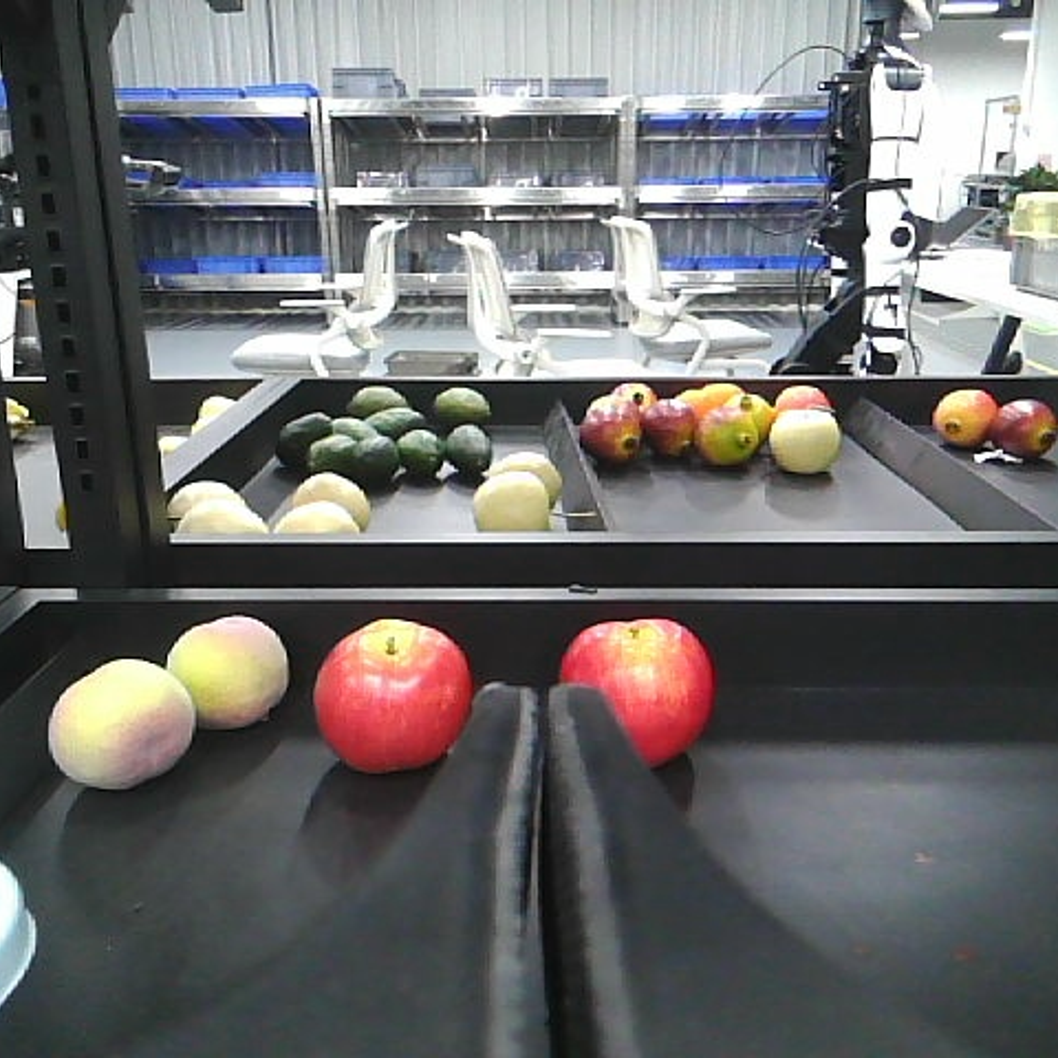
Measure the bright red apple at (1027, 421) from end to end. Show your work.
True size ≈ 7.2 cm
Edge pixels: (1011, 454), (1038, 401)
Apparent size = sqrt((1038 - 1011)^2 + (454 - 401)^2) = 59 px
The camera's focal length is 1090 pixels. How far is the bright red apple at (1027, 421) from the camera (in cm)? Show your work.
Depth = focal length * true size / apparent size = 1090 * 7.2 / 59 = 133.0 cm
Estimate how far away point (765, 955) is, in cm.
7.0
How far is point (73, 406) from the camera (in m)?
0.787
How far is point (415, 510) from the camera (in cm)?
120.3
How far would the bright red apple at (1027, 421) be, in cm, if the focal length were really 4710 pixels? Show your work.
Depth = focal length * true size / apparent size = 4710 * 7.2 / 59 = 574.8 cm
